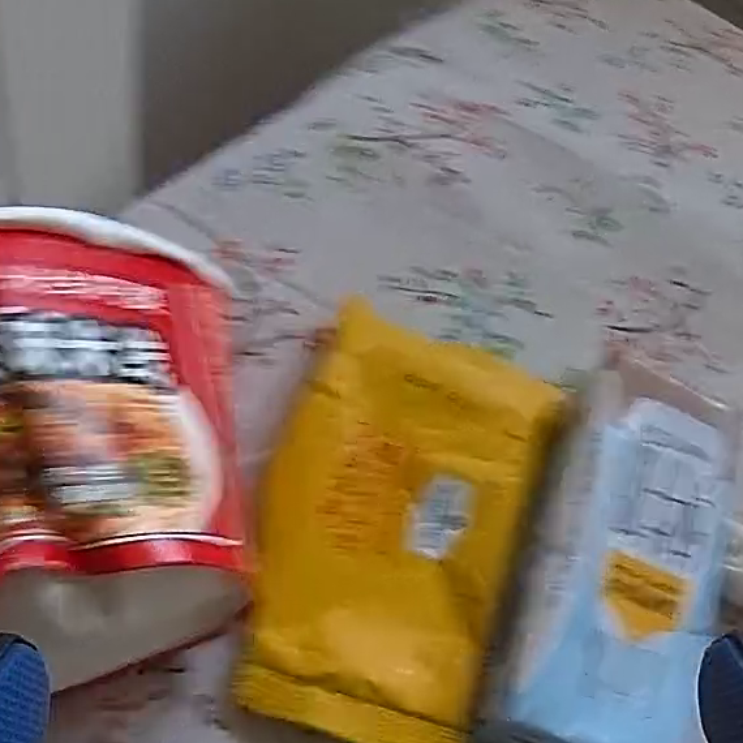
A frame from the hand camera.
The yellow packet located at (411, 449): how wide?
72 mm
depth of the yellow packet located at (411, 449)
232 mm
